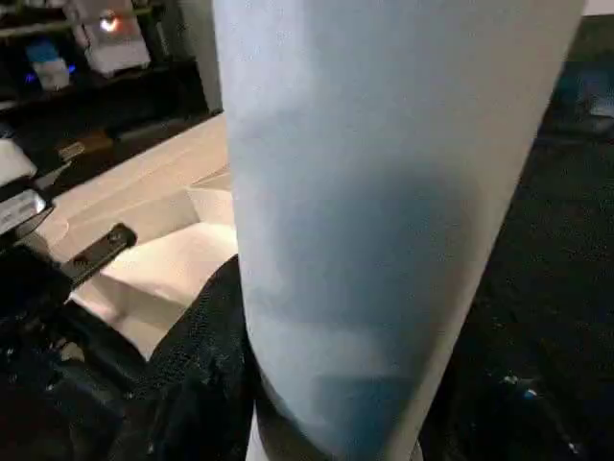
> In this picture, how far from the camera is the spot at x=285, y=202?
51 mm.
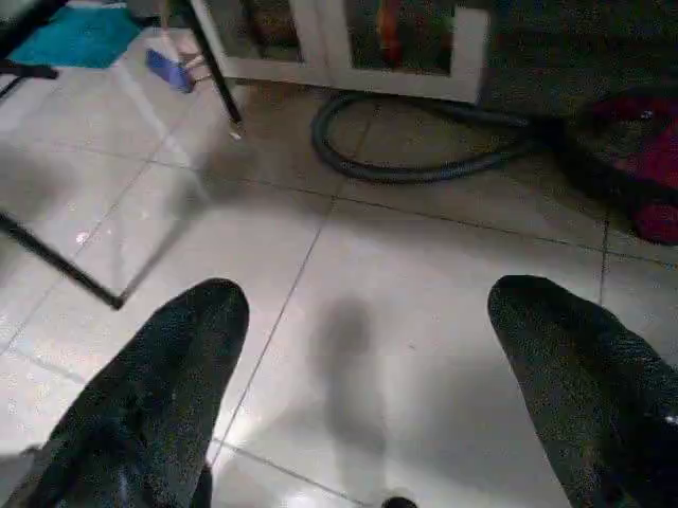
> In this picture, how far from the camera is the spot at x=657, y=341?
698 mm.
